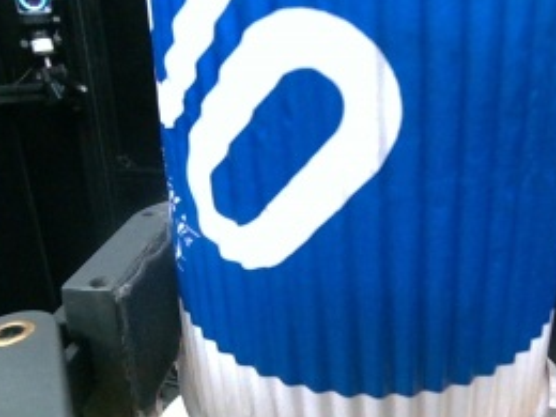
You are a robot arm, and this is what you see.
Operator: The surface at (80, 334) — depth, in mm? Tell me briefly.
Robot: The camera depth at the surface at (80, 334) is 72 mm.
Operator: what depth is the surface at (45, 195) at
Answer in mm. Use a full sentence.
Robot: Along the camera's viewing axis, the surface at (45, 195) is 1201 mm out.
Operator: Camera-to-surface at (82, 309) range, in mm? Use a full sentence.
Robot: Measured from the camera, the surface at (82, 309) is 71 mm away.
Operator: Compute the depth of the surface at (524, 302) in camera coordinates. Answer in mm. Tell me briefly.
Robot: The camera depth at the surface at (524, 302) is 62 mm.
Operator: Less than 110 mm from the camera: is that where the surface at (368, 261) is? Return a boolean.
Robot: true
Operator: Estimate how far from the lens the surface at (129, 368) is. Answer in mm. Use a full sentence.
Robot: The camera sees the surface at (129, 368) at a depth of 72 mm.
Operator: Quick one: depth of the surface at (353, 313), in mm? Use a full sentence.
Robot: As far as I can tell, the surface at (353, 313) is 60 mm from the camera.
